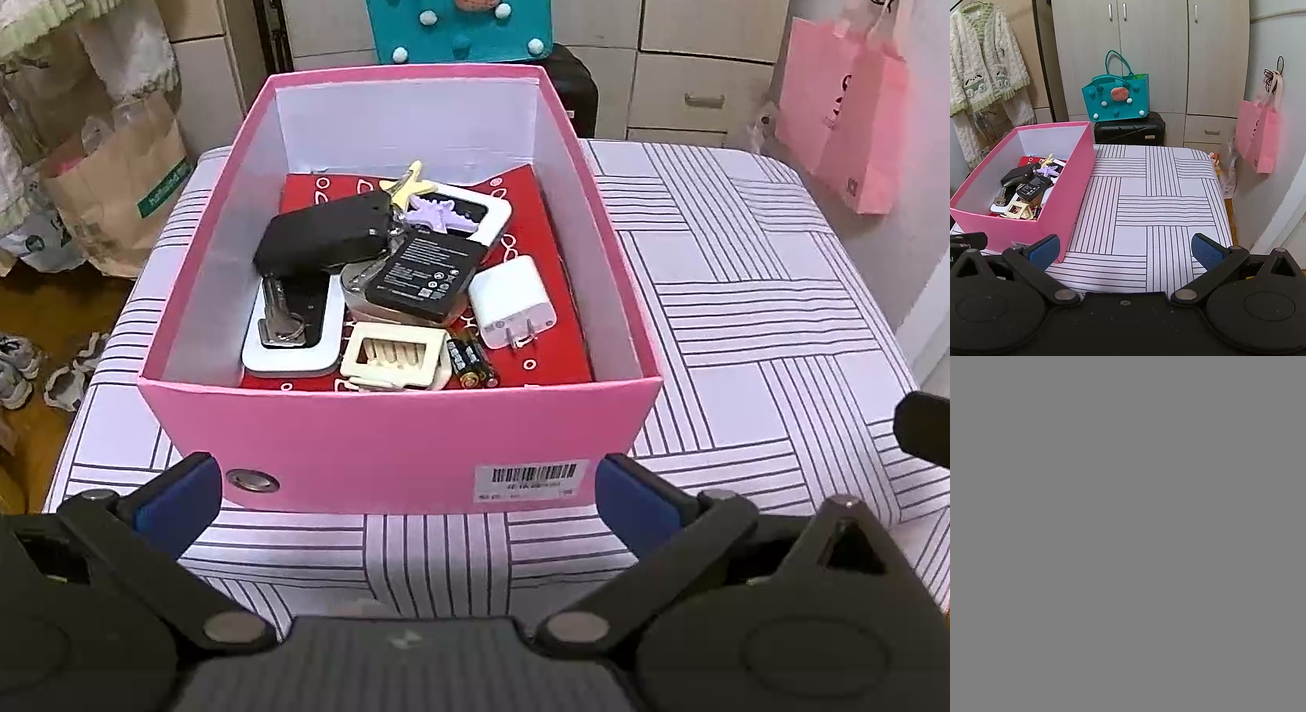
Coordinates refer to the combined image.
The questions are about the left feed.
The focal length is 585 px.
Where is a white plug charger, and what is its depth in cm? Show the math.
Position in the image: (514, 299)
Edge pixels: (494, 266), (525, 341)
Size in the image = √((525 − 494)² + (341 − 266)²) = 81 px
True size ≈ 4.9 cm
Distance from the camera = focal length × true size / size in the image = 585 × 4.9 / 81 = 35.4 cm
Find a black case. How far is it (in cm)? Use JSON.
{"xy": [325, 236], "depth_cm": 37.5}
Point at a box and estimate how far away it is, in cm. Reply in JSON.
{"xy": [396, 449], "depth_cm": 24.0}
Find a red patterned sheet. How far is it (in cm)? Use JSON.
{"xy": [567, 351], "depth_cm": 32.0}
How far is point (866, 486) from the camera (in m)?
0.269
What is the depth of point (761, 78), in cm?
107.0
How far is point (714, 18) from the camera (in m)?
0.982
